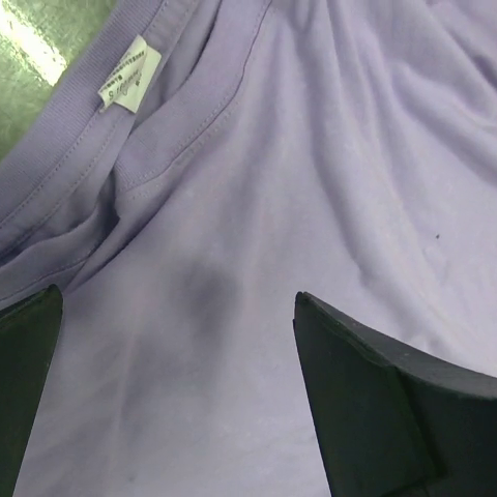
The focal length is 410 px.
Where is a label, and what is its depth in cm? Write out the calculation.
Pixel: (129, 76)
Endpoints: (115, 104), (154, 49)
Span in the image = sqrt((154 - 115)**2 + (104 - 49)**2) = 67 px
Real span ~ 2.7 cm
Depth = focal length * real span / span in the image = 410 * 2.7 / 67 = 16.5 cm
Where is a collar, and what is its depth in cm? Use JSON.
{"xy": [39, 212], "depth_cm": 16.0}
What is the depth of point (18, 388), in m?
0.11
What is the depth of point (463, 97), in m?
0.24
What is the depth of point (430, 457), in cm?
6.4
